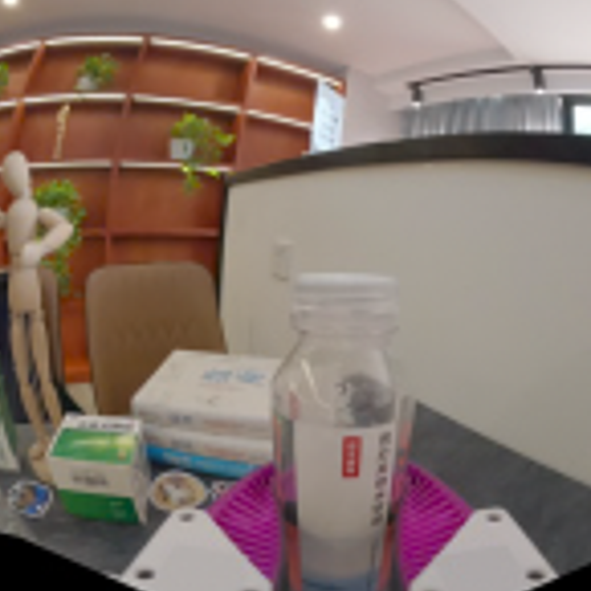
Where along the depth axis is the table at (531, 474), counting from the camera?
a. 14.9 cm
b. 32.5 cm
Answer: b
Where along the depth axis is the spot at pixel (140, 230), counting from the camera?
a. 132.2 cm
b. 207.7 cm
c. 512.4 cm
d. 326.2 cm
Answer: b
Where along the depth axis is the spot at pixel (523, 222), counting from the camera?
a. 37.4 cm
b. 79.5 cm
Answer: a
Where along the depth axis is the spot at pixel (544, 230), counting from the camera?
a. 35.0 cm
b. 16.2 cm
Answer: a
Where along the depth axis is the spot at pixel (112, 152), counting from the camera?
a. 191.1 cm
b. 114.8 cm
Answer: a
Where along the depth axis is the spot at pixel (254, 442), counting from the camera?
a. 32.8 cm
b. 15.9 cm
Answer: a
